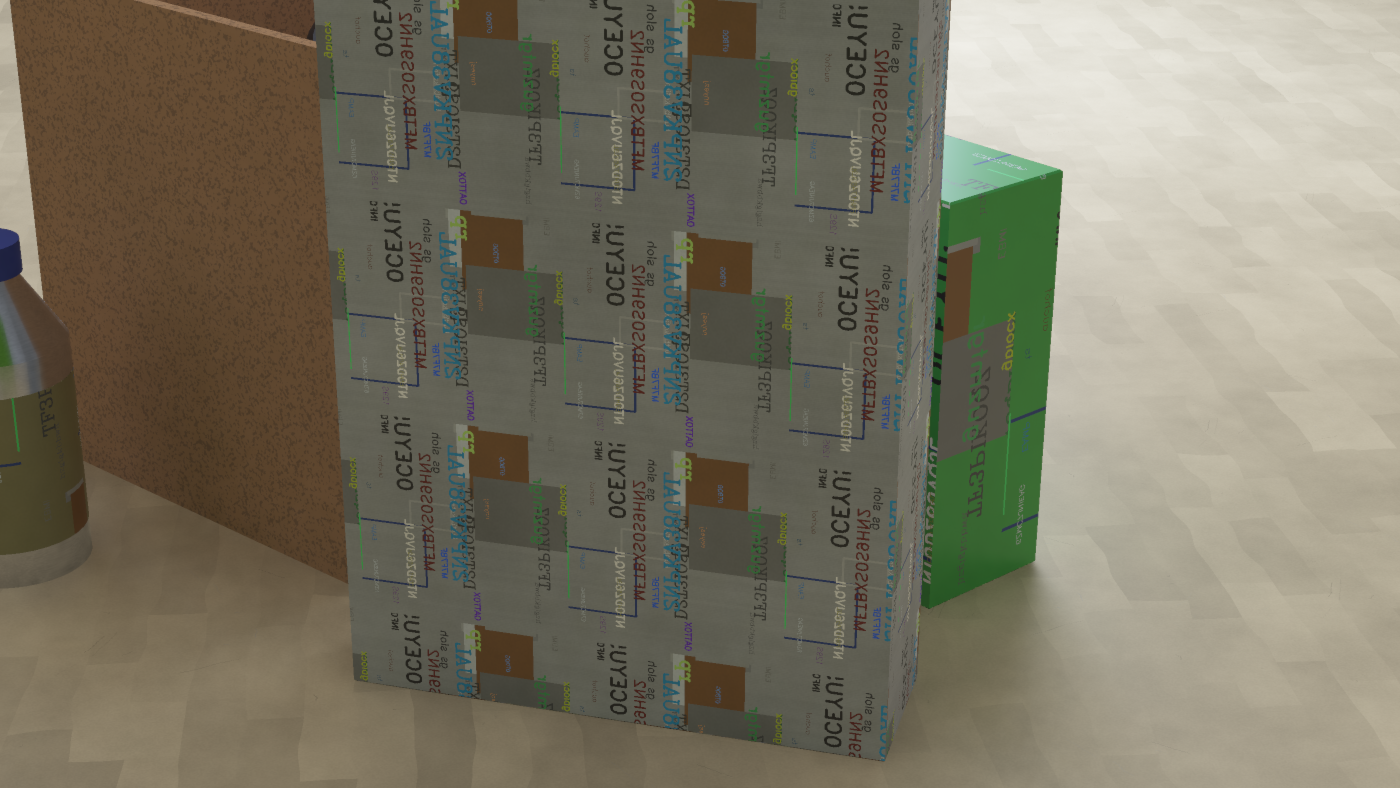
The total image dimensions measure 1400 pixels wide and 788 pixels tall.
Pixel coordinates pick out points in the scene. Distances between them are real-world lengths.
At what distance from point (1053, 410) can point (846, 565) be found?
1.101 feet

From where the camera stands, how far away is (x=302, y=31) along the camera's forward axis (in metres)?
1.083

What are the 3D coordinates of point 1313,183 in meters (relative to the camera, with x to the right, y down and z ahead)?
(0.375, -0.129, 1.418)

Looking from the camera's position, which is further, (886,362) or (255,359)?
(255,359)

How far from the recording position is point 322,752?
2.675ft

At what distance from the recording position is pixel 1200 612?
91.4 centimetres

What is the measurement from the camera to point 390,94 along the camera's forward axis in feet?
2.509

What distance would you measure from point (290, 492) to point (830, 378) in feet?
0.910

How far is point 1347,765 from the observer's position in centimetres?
81.2

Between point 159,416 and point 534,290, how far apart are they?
0.899ft

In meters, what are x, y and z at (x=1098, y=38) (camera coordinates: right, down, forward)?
(0.298, -0.266, 1.736)

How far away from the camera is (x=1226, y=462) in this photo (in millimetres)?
1044

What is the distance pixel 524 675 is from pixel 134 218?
26.8 centimetres

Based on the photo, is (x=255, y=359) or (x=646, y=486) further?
(x=255, y=359)

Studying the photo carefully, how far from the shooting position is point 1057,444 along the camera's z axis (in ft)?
3.479

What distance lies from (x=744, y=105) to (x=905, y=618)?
200mm

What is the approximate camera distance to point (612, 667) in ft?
2.714

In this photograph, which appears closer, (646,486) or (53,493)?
(646,486)

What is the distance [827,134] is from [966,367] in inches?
7.11

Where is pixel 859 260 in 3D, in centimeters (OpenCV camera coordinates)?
(5.1, -4.3, 74.2)

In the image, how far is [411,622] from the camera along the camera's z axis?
0.843 m
